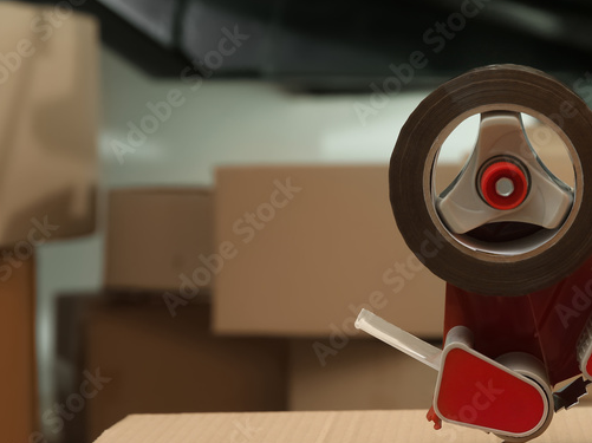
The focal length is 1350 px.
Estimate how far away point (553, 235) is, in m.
0.648
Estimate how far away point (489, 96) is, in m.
0.633
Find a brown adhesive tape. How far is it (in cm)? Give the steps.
Location: (494, 264)
Opposite edges: (487, 294), (518, 67)
Apparent size = sqrt((518 - 487)^2 + (294 - 67)^2) = 229 px
Physical size: about 10.8 cm
Distance from the camera = focal length * physical size / apparent size = 1350 * 10.8 / 229 = 63.7 cm
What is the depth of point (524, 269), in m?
0.644
